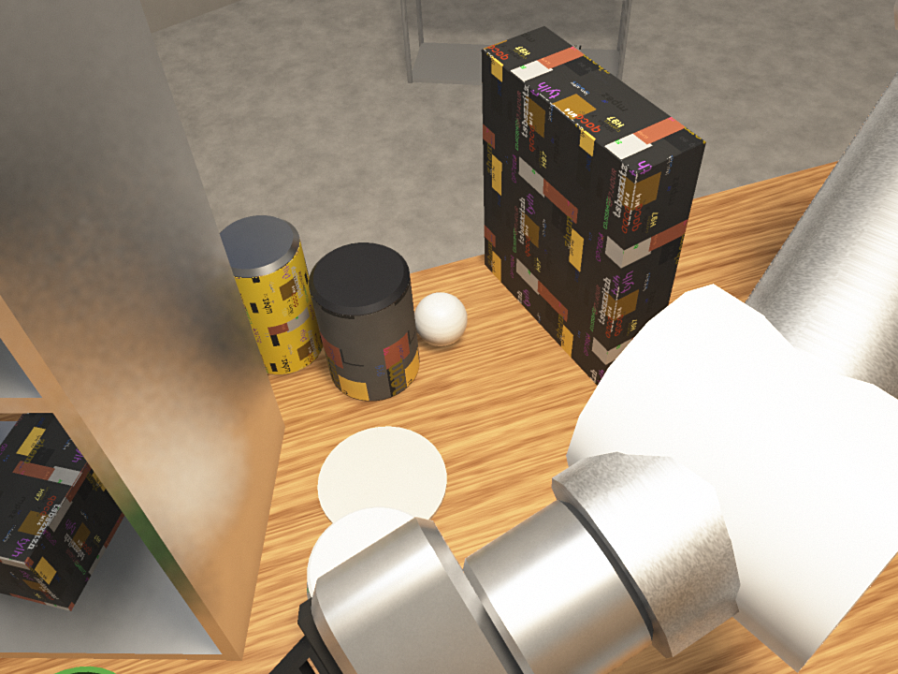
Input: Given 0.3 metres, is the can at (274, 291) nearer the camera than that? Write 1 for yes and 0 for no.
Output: 0
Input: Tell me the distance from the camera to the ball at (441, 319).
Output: 0.664 metres.
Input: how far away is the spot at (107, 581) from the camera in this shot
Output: 0.561 metres.
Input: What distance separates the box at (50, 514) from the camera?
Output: 0.515 metres.
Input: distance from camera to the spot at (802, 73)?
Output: 2.447 metres.
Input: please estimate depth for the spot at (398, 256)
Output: 0.612 metres.
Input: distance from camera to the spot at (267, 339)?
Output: 0.644 metres.
